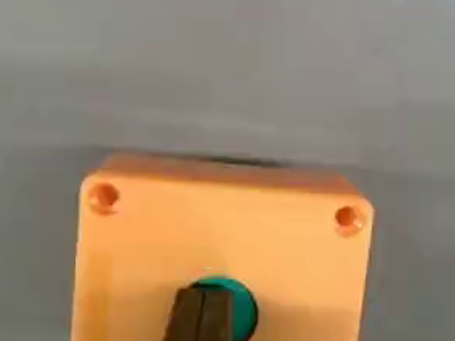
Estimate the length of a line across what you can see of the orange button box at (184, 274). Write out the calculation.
Physical size ≈ 8.4 cm
Opposite edges: (74, 267), (367, 287)
Size in the image = √((367 - 74)² + (287 - 267)²) = 294 px
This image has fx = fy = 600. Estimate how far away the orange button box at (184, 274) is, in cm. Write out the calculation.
Depth = focal length · physical size / size in the image = 600 · 8.4 / 294 = 17.1 cm
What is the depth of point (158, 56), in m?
0.230
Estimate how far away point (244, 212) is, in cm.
16.8
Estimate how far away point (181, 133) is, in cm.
23.4
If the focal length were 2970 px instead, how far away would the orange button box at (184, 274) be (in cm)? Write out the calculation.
Depth = focal length · physical size / size in the image = 2970 · 8.4 / 294 = 84.9 cm
